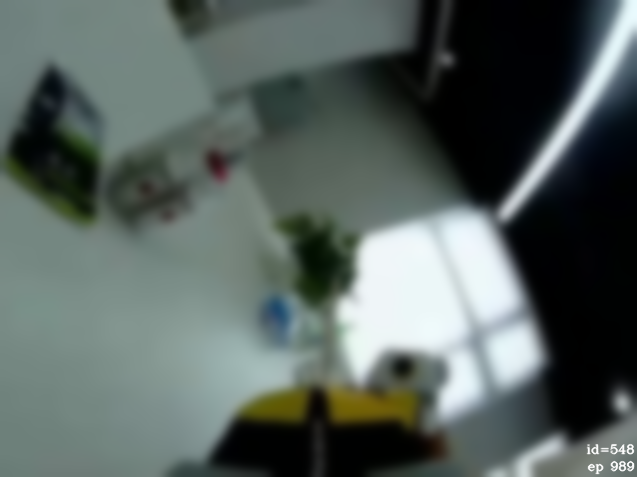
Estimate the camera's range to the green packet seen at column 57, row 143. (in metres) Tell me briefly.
0.21 m or so.
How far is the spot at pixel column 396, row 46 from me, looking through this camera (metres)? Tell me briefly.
2.56 m or so.
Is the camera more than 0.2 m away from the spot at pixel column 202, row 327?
yes
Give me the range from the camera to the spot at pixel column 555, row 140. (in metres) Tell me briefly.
Depth: 1.43 m.
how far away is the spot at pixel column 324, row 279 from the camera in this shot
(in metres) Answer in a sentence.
It's roughly 1.12 m from the lens.
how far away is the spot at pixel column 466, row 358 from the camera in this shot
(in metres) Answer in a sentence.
That's 2.26 m.
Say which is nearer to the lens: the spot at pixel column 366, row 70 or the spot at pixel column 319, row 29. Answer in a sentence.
The spot at pixel column 319, row 29 is closer.
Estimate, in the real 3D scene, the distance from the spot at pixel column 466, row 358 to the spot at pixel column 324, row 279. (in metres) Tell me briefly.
1.85 m
